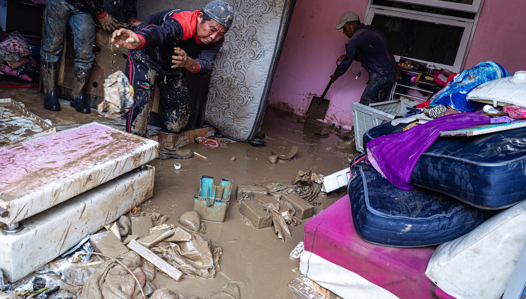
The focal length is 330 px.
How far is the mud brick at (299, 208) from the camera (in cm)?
241.8
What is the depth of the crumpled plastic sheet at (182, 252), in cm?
177.8
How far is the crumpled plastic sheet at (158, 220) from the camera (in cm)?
209.8
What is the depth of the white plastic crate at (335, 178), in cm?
270.7
